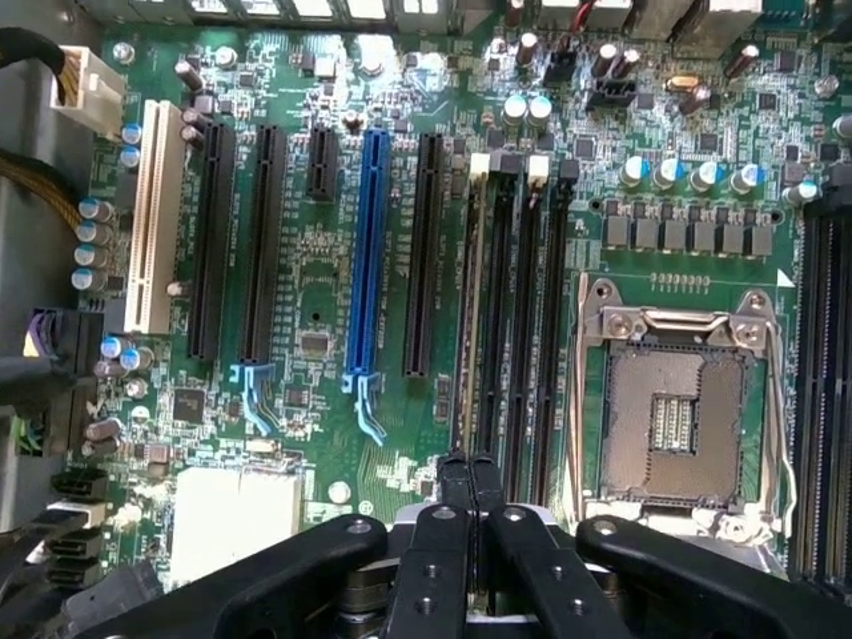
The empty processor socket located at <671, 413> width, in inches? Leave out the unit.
1.9
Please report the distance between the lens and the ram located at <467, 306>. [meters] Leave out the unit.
0.195
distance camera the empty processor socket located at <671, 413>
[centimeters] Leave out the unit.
19.0
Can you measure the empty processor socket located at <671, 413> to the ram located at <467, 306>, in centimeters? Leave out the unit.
8.4
